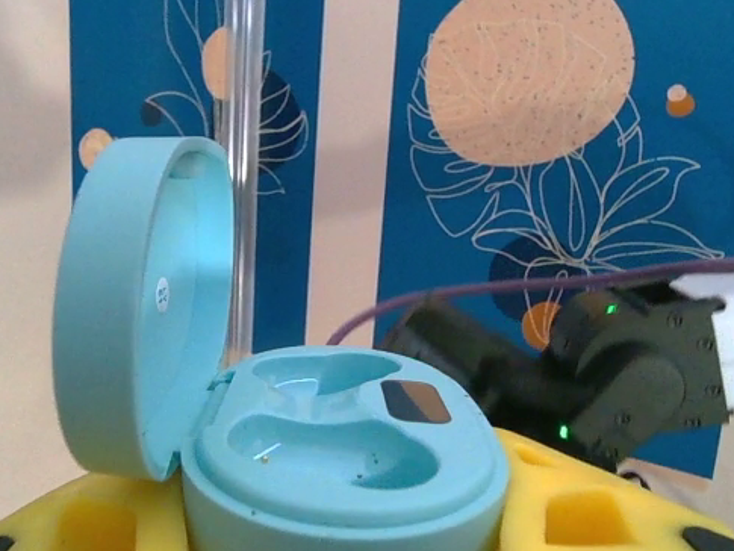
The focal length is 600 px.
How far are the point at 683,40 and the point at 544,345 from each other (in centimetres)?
36.6

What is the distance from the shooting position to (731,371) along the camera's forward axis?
279 mm

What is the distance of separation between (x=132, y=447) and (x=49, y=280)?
66.9cm

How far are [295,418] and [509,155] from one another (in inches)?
26.90

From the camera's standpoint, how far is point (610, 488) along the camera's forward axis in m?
0.072

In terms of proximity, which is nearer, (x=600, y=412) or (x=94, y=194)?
(x=94, y=194)

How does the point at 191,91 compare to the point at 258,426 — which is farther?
the point at 191,91

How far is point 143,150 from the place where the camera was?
0.063 meters

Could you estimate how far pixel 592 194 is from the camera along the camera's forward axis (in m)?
0.681

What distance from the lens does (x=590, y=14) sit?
653mm

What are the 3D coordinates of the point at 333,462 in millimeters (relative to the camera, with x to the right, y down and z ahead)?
(-4, 23, 74)

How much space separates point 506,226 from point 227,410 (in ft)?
2.245

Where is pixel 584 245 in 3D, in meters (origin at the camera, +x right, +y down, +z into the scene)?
(0.249, -0.034, 0.692)

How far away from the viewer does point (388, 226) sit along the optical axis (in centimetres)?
80.1

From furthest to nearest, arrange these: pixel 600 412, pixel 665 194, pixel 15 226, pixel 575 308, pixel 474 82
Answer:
pixel 474 82, pixel 665 194, pixel 15 226, pixel 575 308, pixel 600 412

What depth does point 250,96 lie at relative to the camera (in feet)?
2.802

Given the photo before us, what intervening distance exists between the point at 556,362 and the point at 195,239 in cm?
25.6

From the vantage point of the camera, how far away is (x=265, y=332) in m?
0.921

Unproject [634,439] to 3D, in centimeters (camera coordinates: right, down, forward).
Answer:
(12.0, 7.3, 27.5)

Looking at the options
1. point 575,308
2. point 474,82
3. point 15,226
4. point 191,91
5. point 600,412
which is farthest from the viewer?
point 191,91

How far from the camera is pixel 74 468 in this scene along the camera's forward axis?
2.336 feet

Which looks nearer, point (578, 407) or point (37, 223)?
point (578, 407)

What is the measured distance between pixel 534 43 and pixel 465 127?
124 mm
